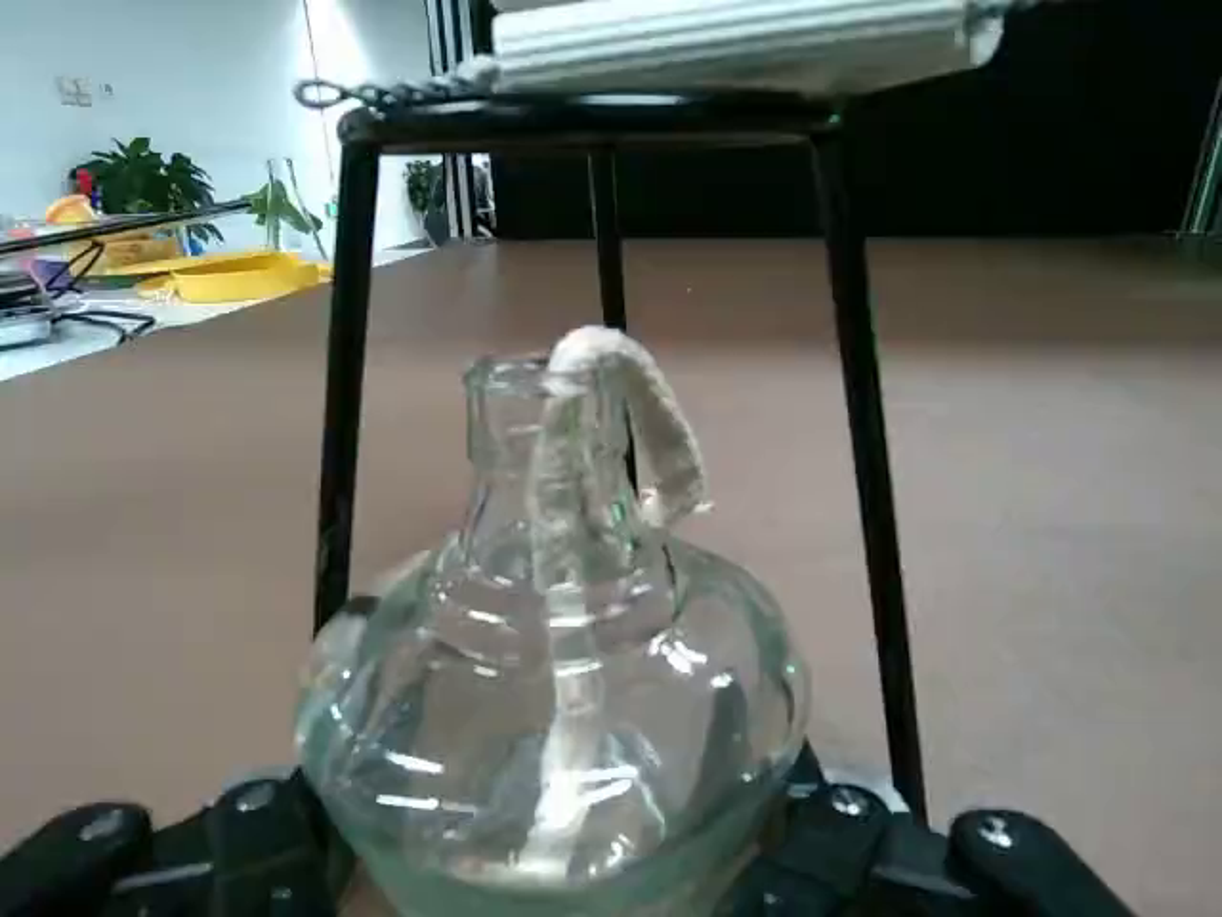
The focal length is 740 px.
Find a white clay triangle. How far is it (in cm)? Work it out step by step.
Position in the image: (724, 39)
Endpoints: (495, 48), (997, 48)
Apparent size = 997 - 495 = 502 px
Real size ~ 6.4 cm
Distance = focal length * real size / apparent size = 740 * 6.4 / 502 = 9.4 cm
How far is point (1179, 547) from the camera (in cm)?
24.0
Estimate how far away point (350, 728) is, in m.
0.106
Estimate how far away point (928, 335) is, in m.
0.531
